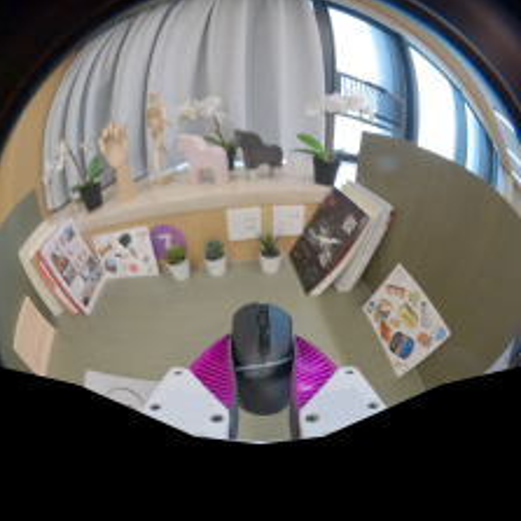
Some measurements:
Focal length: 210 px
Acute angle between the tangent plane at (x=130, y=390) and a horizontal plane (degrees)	0
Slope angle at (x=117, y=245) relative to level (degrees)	80
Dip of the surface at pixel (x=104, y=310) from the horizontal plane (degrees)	0
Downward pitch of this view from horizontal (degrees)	39
